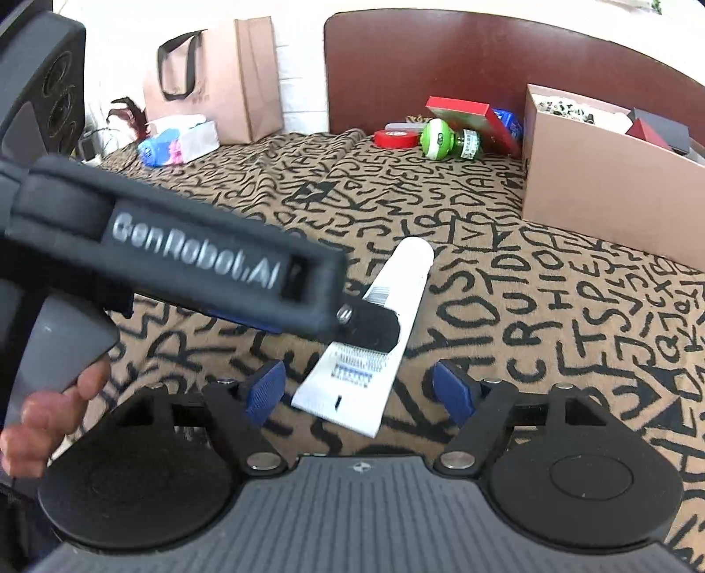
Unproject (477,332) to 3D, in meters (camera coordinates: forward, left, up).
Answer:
(0.194, -0.072, -0.028)

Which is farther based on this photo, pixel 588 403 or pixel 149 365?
pixel 149 365

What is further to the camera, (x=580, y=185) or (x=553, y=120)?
(x=580, y=185)

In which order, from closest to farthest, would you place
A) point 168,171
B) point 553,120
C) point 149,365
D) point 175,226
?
point 175,226 → point 149,365 → point 553,120 → point 168,171

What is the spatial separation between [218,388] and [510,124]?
50.3 cm

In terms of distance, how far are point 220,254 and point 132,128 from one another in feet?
3.070

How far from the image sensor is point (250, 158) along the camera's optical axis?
0.492m

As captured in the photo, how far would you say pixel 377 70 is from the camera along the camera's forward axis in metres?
0.498

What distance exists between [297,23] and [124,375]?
2.167 ft

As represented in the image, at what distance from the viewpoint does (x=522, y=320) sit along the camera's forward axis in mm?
200

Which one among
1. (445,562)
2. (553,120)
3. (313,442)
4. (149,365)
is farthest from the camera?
(553,120)

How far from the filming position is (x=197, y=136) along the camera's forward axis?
515mm

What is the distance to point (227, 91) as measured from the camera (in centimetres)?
50.0

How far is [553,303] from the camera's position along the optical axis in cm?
21.1

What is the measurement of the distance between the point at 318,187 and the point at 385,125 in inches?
11.04

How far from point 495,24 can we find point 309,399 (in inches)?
22.79

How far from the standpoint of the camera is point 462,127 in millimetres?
430

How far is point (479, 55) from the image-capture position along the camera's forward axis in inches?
16.42

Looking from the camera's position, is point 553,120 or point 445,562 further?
point 553,120

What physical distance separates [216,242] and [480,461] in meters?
0.076

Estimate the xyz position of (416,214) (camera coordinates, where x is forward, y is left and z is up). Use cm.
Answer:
(31.3, -5.3, 7.1)

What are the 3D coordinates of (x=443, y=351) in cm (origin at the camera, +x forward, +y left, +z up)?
(18.5, -4.8, -3.8)

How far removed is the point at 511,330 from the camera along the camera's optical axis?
19.4 centimetres
